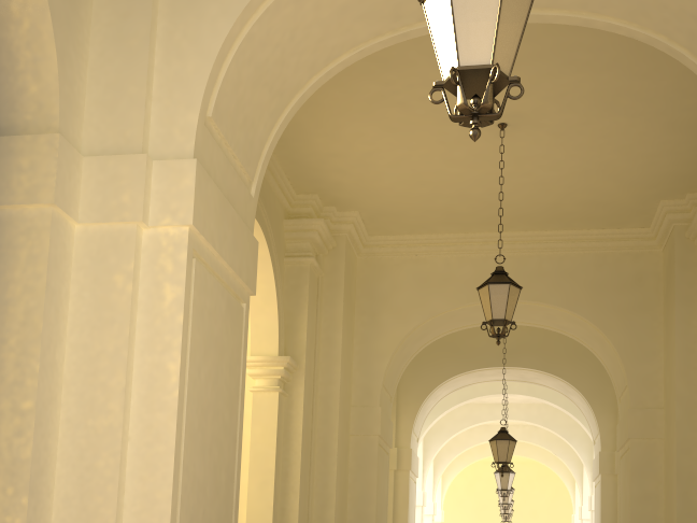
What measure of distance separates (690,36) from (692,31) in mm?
55

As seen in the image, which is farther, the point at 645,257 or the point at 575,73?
the point at 645,257

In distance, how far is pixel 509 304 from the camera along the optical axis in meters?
10.4

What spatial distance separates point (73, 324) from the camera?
573 centimetres

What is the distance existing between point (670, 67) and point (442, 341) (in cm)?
954

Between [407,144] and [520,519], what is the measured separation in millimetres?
29998

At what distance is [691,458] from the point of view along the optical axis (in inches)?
474

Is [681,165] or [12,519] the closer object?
[12,519]

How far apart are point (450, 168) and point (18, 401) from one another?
7.92 m

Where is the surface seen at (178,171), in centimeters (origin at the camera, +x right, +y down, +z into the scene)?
(-105, -54, 601)

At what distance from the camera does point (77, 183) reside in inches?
234

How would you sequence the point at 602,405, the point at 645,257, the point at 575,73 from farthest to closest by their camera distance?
the point at 602,405 → the point at 645,257 → the point at 575,73

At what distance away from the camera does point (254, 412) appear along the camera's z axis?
39.6 ft

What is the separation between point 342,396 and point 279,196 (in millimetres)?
2913

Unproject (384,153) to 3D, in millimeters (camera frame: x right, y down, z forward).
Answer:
(432, -1275, 11972)

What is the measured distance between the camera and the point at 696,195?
502 inches

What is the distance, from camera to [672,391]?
12.6 meters

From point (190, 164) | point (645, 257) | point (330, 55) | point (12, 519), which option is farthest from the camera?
point (645, 257)

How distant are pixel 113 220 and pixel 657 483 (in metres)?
9.71

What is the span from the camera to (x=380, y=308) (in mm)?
14466

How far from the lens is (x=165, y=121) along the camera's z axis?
618 cm

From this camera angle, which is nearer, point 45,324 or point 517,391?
point 45,324

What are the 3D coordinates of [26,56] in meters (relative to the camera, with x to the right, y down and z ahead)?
(-1.92, -1.19, 5.89)
